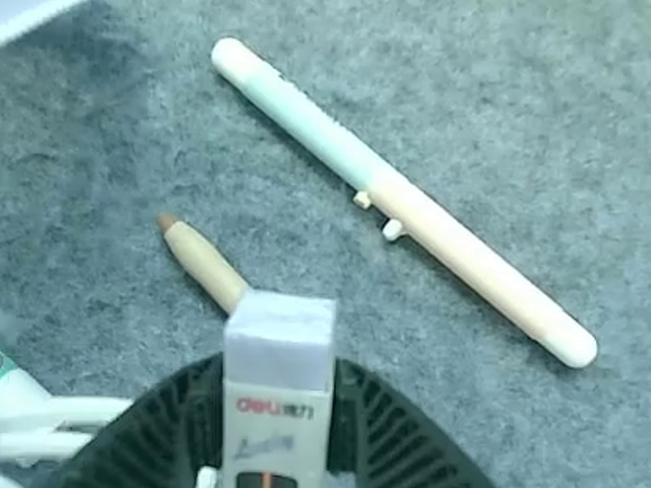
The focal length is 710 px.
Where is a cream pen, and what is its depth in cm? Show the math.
Pixel: (380, 185)
Opposite edges: (212, 56), (586, 365)
Size in pixels = sqrt((586 - 212)**2 + (365 - 56)**2) = 485 px
Actual size ~ 14.2 cm
Depth = focal length * actual size / size in pixels = 710 * 14.2 / 485 = 20.8 cm
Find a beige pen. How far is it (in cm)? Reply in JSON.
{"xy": [201, 261], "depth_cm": 20.8}
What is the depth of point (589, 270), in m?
0.208
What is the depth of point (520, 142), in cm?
21.3
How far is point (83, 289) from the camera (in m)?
0.218
